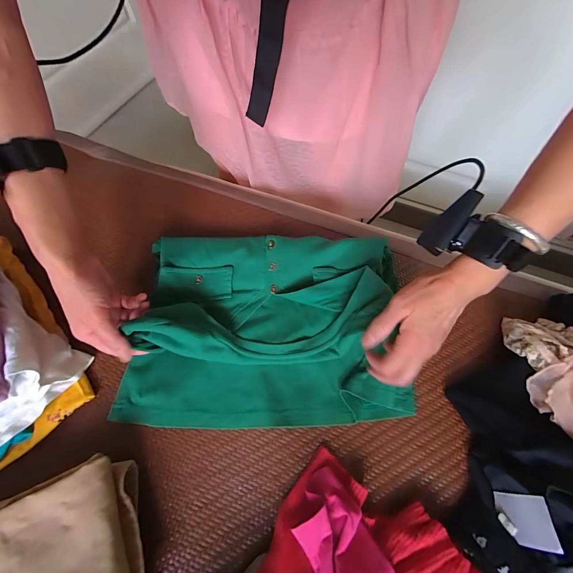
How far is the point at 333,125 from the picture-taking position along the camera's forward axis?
1.577 feet

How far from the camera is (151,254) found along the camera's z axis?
1.372 ft

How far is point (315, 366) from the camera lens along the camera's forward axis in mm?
369

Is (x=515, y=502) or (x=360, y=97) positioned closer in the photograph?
(x=515, y=502)

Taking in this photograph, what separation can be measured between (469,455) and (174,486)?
0.337 m

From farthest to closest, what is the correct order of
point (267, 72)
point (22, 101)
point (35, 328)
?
point (267, 72) > point (35, 328) > point (22, 101)

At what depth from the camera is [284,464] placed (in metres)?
0.332

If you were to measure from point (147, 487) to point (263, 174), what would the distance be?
0.481 meters

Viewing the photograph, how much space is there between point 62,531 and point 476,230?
1.546ft

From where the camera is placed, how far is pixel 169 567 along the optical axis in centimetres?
28.8

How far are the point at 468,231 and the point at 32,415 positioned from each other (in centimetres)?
50.1

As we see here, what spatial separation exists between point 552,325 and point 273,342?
0.358 m

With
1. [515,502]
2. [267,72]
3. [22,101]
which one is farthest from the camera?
[267,72]

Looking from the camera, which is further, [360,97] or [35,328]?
[360,97]

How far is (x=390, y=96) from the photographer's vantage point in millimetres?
417

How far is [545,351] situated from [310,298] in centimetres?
28.2

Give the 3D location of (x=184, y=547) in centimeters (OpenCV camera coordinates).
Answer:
(-10.5, 26.8, 29.5)

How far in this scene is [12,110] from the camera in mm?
251

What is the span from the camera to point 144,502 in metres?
0.307

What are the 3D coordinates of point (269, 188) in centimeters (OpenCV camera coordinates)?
(-3.3, -18.8, 55.1)

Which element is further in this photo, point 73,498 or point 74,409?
point 74,409

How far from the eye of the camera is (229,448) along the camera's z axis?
0.336 meters

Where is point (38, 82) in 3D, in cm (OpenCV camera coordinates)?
(-23.3, -19.2, 27.0)
